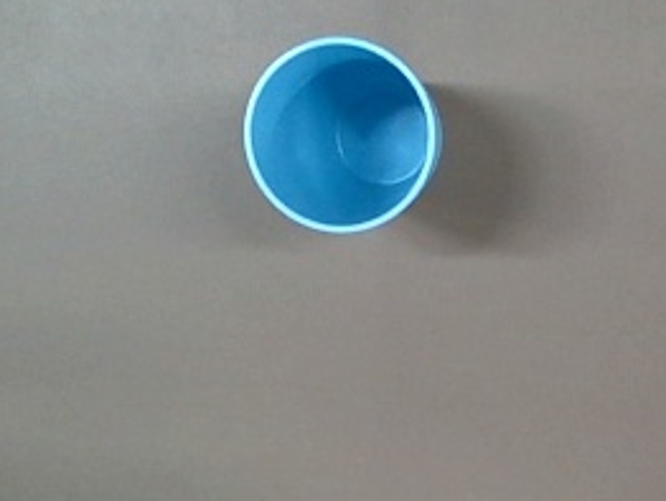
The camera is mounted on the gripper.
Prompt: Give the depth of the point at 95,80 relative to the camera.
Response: 548 millimeters or so.

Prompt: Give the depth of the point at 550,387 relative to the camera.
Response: 501 millimeters or so.

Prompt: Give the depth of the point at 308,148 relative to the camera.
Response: 488 millimeters or so.

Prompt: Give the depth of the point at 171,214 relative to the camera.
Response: 545 millimeters or so.

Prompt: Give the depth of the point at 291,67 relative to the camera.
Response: 428 millimeters or so.

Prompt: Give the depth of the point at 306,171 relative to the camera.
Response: 475 millimeters or so.

